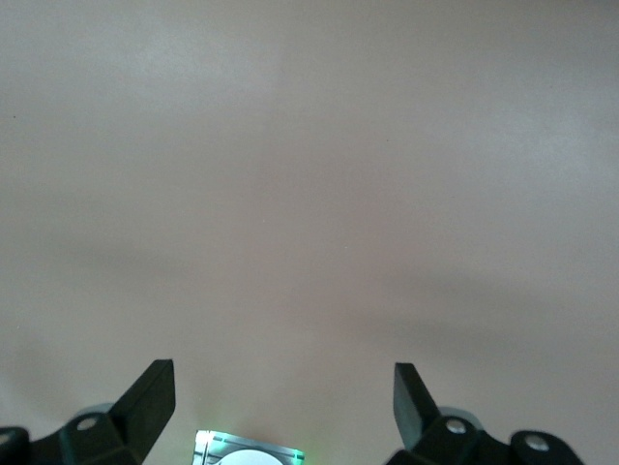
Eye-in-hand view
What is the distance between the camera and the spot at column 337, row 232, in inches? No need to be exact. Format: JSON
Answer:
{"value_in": 23}
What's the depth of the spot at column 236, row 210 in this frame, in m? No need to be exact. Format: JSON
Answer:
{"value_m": 0.58}
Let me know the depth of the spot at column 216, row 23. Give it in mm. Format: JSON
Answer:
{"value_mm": 523}
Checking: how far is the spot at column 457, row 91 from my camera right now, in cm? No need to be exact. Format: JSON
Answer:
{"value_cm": 52}
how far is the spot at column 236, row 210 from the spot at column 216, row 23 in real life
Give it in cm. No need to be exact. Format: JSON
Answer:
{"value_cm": 27}
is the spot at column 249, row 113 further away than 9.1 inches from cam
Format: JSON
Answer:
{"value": true}
